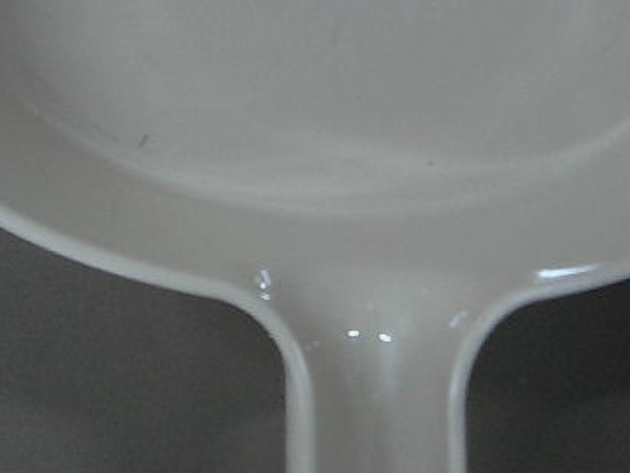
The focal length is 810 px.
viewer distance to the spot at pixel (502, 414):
23.5 centimetres
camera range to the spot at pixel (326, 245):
16.6 centimetres
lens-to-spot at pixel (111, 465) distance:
22.2 centimetres
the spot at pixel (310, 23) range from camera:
19.1 centimetres
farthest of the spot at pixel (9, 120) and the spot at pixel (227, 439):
The spot at pixel (227, 439)
